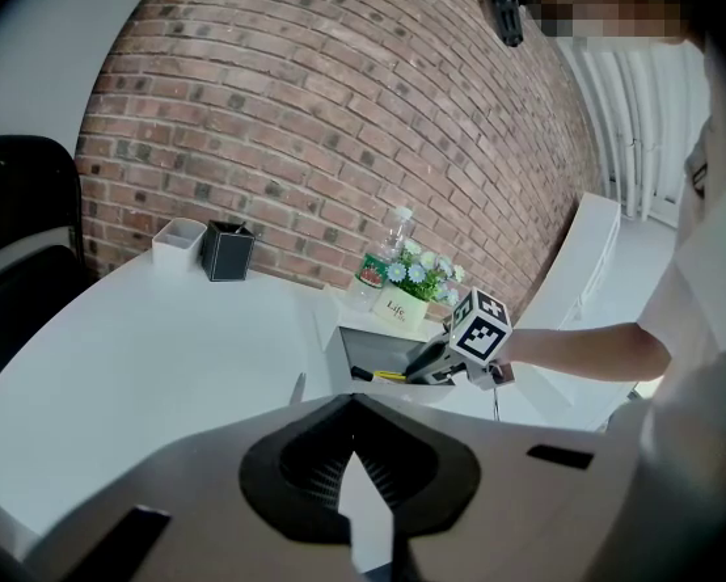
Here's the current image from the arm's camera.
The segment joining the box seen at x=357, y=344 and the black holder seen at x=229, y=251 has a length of 13 inches.
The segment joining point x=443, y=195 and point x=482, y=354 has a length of 22 inches.
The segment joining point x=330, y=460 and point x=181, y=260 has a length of 18 inches.
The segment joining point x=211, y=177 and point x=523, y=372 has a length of 67 inches.
